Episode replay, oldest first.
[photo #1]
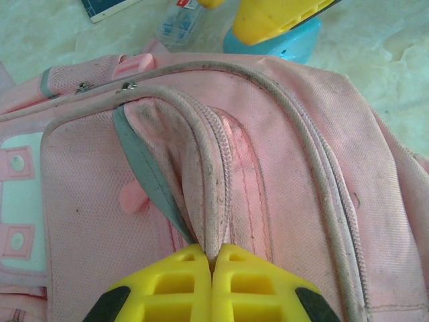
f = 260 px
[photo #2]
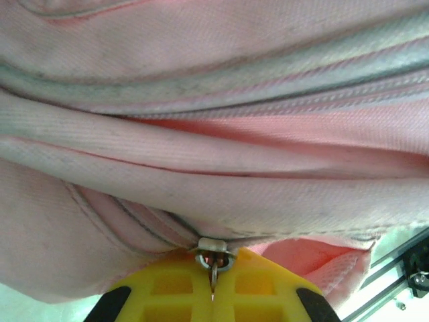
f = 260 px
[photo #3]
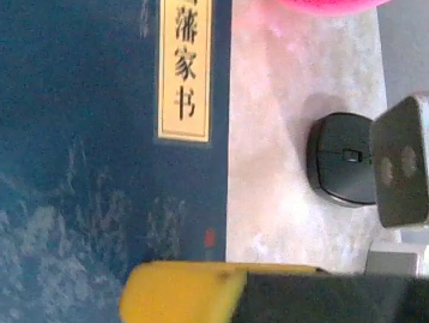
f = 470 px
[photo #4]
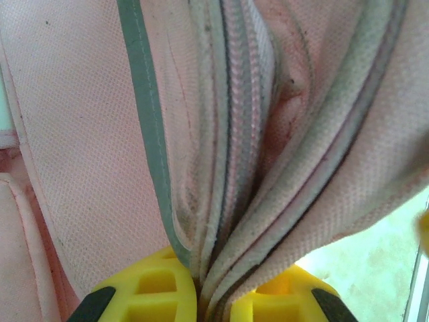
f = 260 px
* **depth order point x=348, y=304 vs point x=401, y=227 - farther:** point x=401, y=227
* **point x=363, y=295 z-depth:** 9.1 in
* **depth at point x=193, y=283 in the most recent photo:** 2.7 in
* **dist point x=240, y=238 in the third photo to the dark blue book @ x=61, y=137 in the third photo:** 4.8 in
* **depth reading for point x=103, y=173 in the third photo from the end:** 2.9 in
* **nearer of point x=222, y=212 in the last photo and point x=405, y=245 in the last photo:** point x=222, y=212 in the last photo
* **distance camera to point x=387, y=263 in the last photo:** 9.7 in
